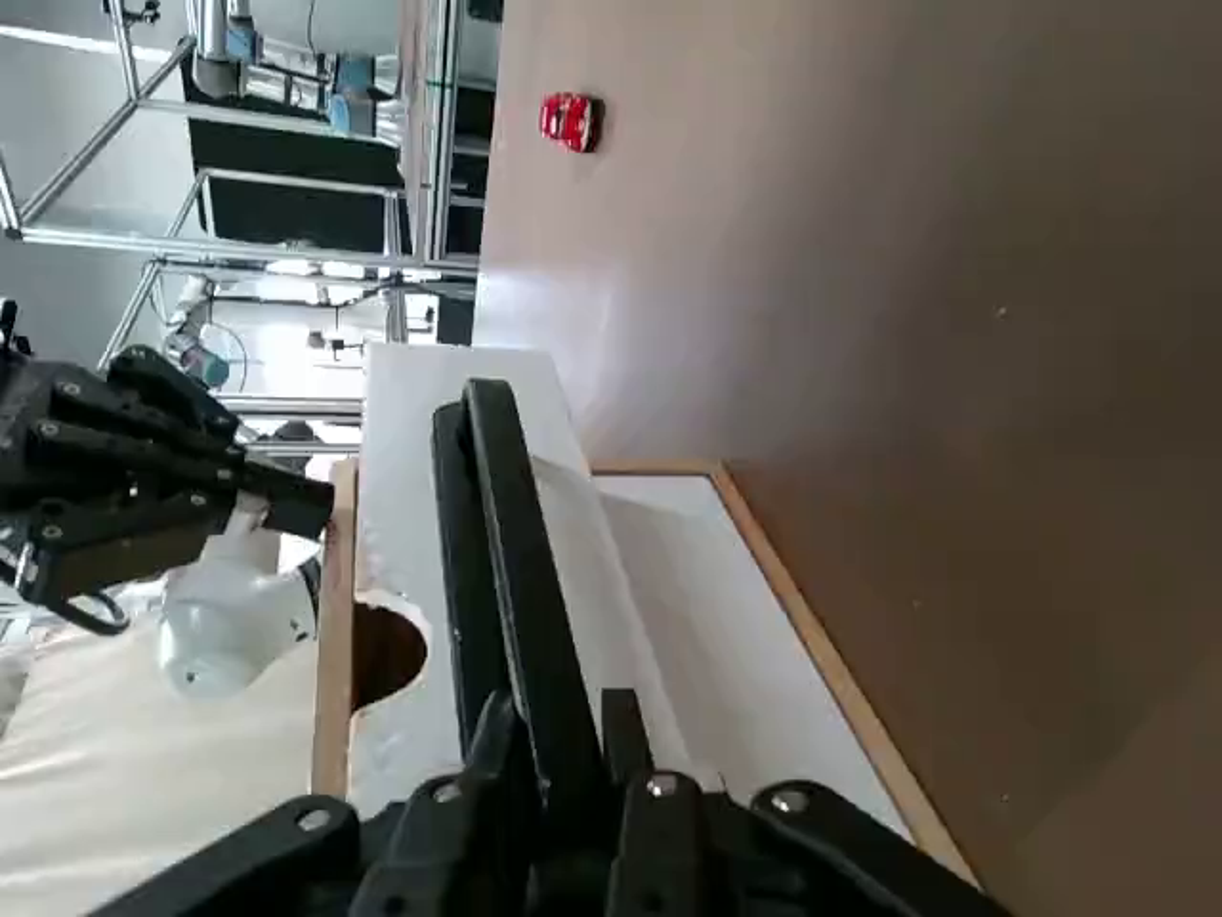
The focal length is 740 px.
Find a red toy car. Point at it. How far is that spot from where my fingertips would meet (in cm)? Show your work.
Where the fingertips would meet: pixel (573, 720), depth: about 15.6 cm
Red toy car: pixel (569, 113), depth: about 64.7 cm
Forward = object depth - fingertip depth = 64.7 - 15.6 = 49.1 cm
Right of the fingertips: about -3.0 cm
Down from the fingertips: about -36.1 cm
Distance = sqrt(forward^2 + right^2 + down^2) = sqrt(49.1^2 + (-3.0)^2 + (-36.1)^2) = 61.0 cm
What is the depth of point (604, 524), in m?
0.242
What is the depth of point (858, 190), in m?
0.303
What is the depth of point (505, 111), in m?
1.087
